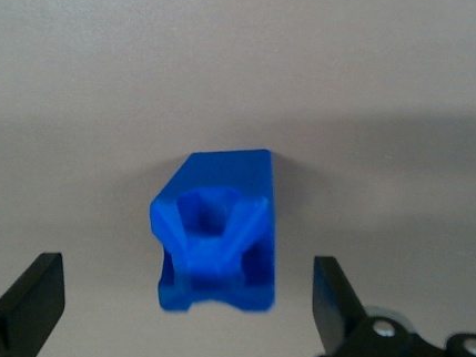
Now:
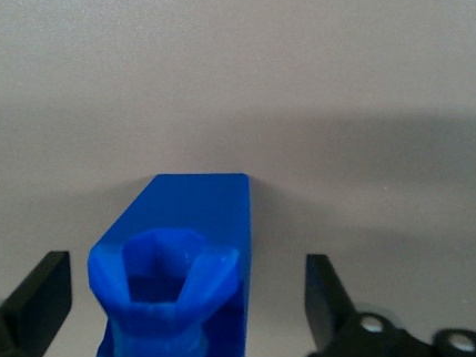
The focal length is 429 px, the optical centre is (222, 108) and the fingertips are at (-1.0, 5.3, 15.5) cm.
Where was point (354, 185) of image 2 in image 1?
[363, 159]
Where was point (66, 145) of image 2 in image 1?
[113, 131]
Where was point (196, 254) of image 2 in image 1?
[234, 203]
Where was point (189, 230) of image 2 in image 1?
[227, 187]
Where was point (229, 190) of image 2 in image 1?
[255, 161]
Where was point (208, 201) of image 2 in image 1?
[238, 169]
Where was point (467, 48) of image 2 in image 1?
[454, 34]
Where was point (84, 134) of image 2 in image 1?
[129, 121]
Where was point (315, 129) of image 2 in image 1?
[327, 110]
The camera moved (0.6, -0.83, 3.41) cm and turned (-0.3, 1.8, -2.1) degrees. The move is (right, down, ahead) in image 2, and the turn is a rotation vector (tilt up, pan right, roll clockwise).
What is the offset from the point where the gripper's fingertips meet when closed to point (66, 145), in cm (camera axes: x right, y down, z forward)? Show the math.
Same point in image 1: (113, 131)
Lens distortion: small
Without the rotation = (113, 131) rotated by (0.3, -1.8, 2.1) degrees = (98, 125)
Parallax in x = 98 - 66 = 32 px
Pixels from centre = 98 - 222 = -124 px
Depth = (focal length × move right - pixels from centre × move ahead) / parallax = (429 × 0.6 - (-124) × 3.41) / 32 = (257.4 - (-422.84)) / 32 = 680.24 / 32 = 21.3 cm
Right of the camera = (x - centre x) × depth / focal length = (66 - 222) × 21.3 / 429 = -7.7 cm
Down from the camera = (y - centre y) × depth / focal length = (145 - 108) × 21.3 / 429 = 1.8 cm
Offset = (right, down, depth) - fingertips = (-7.7, 1.8, 21.3) - (-1.0, 5.3, 15.5) = (-6.7, -3.5, 5.8) cm
Is that point where the fingertips would close? no
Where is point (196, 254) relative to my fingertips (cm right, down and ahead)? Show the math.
Same point in image 1: (234, 203)
Lens distortion: small
Without the rotation = (234, 203) rotated by (0.3, -1.8, 2.1) degrees = (217, 201)
Parallax in y = 201 - 254 = -53 px
Pixels from centre = 201 - 108 = 93 px
Depth = (focal length × move down - pixels from centre × move ahead) / parallax = (429 × (-0.83) - 93 × 3.41) / (-53) = (-356.07 - 317.13) / (-53) = -673.2 / (-53) = 12.7 cm
Right of the camera = (x - centre x) × depth / focal length = (196 - 222) × 12.7 / 429 = -0.8 cm
Down from the camera = (y - centre y) × depth / focal length = (254 - 108) × 12.7 / 429 = 4.3 cm
Offset = (right, down, depth) - fingertips = (-0.8, 4.3, 12.7) - (-1.0, 5.3, 15.5) = (0.2, -1.0, -2.8) cm
Is that point where the fingertips would close? maybe
